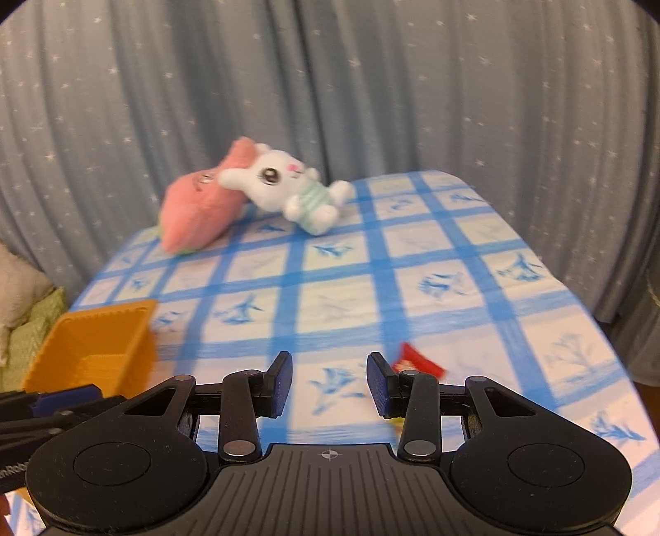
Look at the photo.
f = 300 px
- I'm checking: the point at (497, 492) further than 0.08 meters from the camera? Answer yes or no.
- No
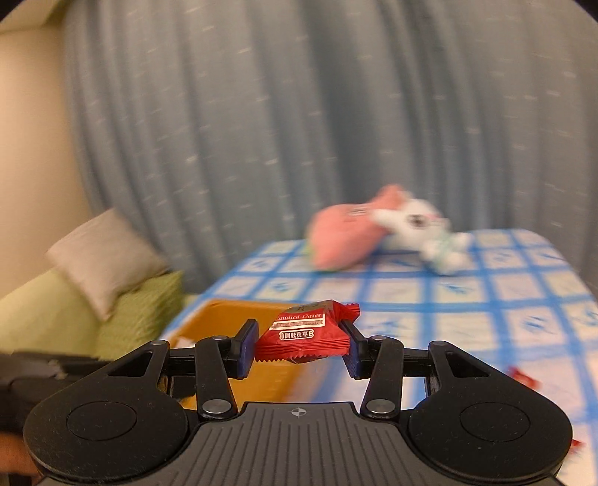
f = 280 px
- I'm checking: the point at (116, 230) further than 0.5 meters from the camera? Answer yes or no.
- Yes
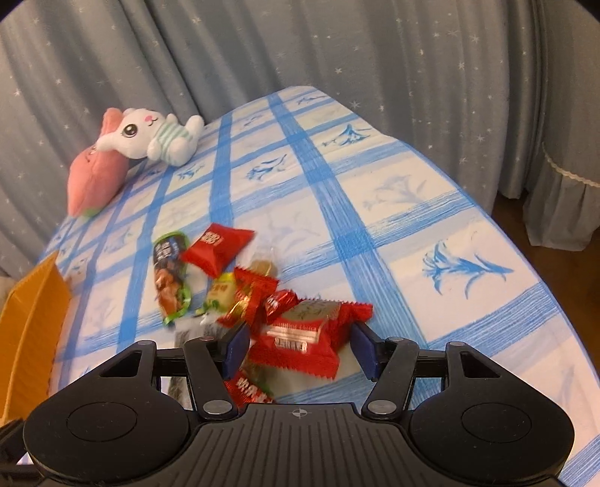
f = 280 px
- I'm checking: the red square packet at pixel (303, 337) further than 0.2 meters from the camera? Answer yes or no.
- No
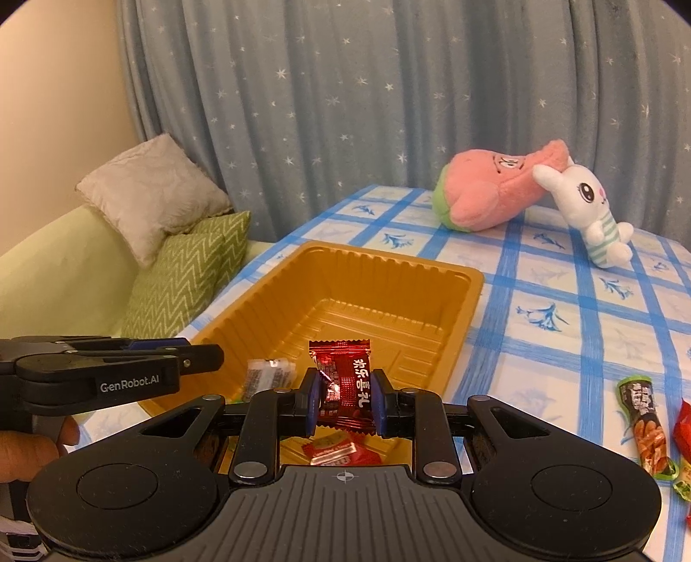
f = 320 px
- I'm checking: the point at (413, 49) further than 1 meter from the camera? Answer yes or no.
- No
